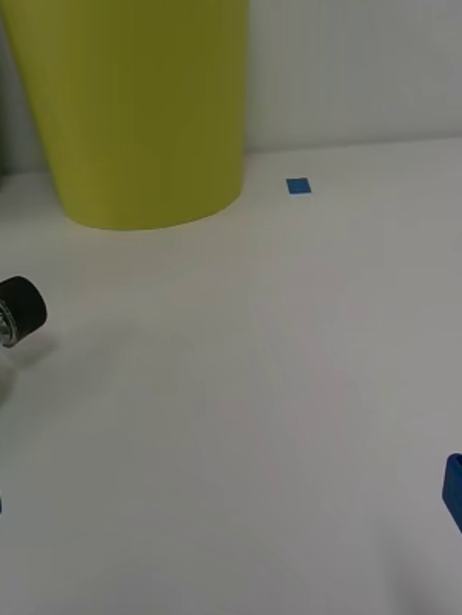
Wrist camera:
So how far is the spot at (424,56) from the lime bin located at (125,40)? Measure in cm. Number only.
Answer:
32.6
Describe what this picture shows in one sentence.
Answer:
A tapered yellow-green container stands on a white surface near a pale wall, with a small blue square behind it to the right, a black cylindrical object at the left edge and a blue piece at the lower right edge.
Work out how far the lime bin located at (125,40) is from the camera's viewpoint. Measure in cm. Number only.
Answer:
38.5
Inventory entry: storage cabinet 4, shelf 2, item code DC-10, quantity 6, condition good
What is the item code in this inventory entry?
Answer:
DC-10
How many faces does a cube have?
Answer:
Six faces
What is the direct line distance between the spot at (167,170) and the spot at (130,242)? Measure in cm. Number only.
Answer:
6.0
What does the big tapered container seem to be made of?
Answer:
It looks like it is made of plastic.
